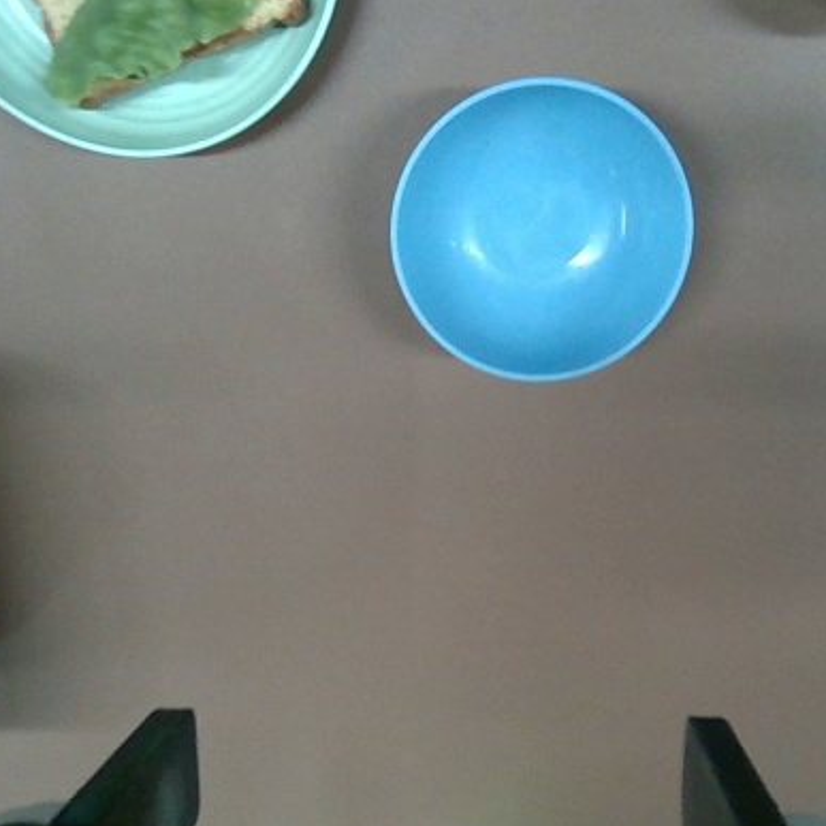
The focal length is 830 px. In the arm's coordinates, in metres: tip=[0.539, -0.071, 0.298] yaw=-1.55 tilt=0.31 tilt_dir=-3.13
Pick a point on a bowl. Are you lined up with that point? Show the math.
Bowl: pixel (541, 210)
Spot straight below the gripper: (475, 344)
Offset right in the picture ≈ 0.035 m
Offset up in the picture ≈ 0.071 m
Picture right, in the arm's axes = (cos(yaw), sin(yaw)) = (cos(-1.55), sin(-1.55)) = (0.021, -1.000)
Picture up, in the arm's axes = (-sin(yaw), cos(yaw)) = (1.000, 0.021)
Move = offset right · picture right + offset up · picture up = 0.035 · (0.021, -1.000) + 0.071 · (1.000, 0.021) = (0.072, -0.034) m
Goal = tip + move = (0.539, -0.071) + (0.072, -0.034) = (0.611, -0.105) m
Length of the move = √(0.072² + (-0.034)²) = 0.080 m
Lined up (within 0.02 m)? 0.080 ≥ 0.02, so no
